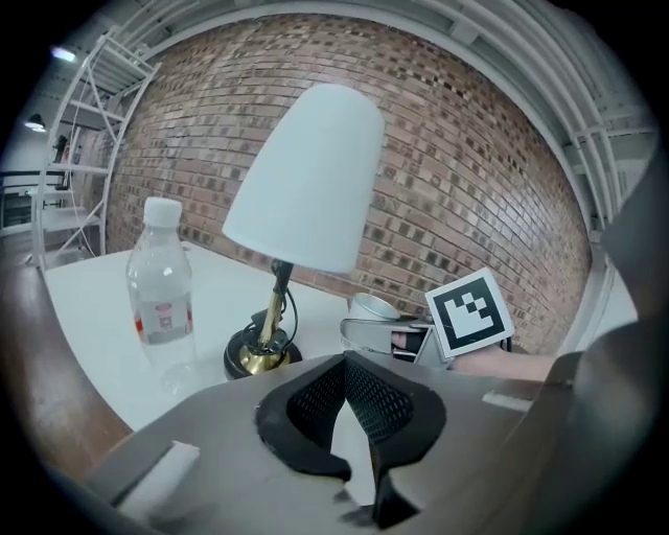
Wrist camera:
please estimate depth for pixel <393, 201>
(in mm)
564 millimeters
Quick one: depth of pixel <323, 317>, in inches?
18.1 inches
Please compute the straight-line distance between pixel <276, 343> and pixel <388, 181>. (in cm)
62.9 centimeters
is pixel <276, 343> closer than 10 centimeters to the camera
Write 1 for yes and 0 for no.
0
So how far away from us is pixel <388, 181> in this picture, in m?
0.546 meters
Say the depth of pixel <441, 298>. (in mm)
135 millimeters
